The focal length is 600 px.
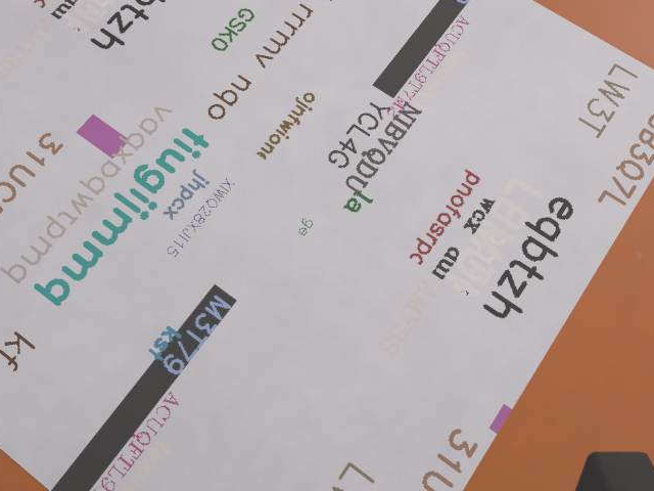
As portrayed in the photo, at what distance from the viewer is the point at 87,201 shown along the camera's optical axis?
0.598ft

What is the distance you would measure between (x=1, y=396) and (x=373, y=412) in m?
0.103

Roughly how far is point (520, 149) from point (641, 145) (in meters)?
0.038

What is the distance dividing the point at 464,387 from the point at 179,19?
148mm

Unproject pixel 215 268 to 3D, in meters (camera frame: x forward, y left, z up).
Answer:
(0.177, 0.033, -0.007)

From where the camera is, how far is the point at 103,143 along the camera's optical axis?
18.8 centimetres

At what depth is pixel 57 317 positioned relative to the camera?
17.2 cm

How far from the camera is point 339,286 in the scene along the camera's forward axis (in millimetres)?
176

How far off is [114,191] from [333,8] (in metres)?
0.094

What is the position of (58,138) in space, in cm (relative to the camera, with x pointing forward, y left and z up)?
(18.8, 8.4, 3.4)

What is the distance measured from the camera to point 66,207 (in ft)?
0.596

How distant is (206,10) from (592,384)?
168mm

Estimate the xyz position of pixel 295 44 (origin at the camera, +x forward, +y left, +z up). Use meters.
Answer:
(0.199, 0.010, 0.066)

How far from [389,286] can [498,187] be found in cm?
4.6

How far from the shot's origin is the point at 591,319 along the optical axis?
17.4cm

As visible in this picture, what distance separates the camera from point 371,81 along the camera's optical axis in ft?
0.641

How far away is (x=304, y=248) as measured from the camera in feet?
0.587

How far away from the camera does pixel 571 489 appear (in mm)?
161
